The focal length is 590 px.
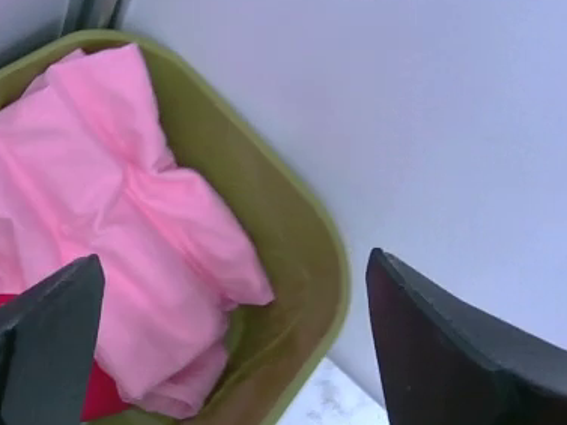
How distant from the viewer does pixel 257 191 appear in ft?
1.483

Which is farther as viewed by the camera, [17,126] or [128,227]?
[128,227]

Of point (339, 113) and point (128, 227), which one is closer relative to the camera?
point (339, 113)

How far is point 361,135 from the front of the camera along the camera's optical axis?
0.385 meters

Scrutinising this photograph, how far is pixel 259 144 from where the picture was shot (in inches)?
16.69

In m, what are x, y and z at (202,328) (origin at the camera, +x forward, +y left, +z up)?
(0.454, 0.063, -0.089)

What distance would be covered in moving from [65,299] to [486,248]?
1.077ft

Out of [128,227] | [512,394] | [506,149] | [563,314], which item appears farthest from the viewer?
[128,227]

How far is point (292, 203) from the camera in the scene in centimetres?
43.6

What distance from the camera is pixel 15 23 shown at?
1.194 feet

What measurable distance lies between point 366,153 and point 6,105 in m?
0.243

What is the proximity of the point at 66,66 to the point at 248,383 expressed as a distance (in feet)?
0.837

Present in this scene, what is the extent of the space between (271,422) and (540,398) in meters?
0.307

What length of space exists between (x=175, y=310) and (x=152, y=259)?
0.043 metres

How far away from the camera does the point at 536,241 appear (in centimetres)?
36.9

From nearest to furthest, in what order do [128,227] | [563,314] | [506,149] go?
[506,149], [563,314], [128,227]

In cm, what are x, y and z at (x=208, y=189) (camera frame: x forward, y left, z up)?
(45.5, 5.9, 1.8)

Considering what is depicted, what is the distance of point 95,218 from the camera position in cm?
41.4

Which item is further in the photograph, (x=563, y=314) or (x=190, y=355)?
(x=190, y=355)

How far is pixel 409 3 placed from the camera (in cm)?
30.7

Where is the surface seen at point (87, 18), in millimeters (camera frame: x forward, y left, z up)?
(413, 142, 141)

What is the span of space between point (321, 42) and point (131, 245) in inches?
7.85

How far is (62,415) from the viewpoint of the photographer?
0.114 m
